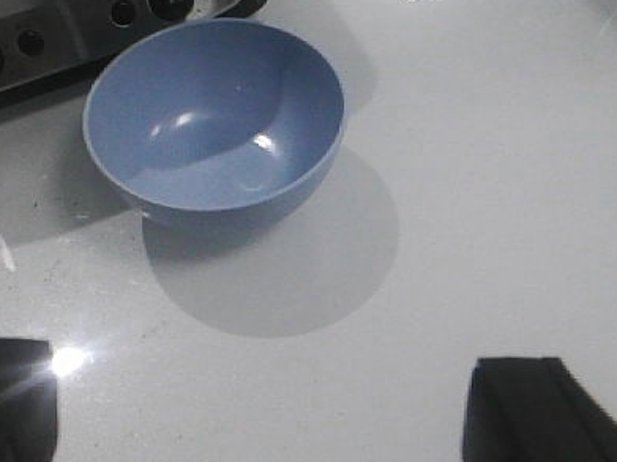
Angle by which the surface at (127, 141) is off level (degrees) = 72 deg
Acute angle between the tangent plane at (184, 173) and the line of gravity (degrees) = 85 deg
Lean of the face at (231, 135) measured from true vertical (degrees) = 60 deg
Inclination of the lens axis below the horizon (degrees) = 54 deg
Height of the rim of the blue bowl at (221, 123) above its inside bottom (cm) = 5.7 cm
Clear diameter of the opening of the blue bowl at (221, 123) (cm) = 12.8 cm
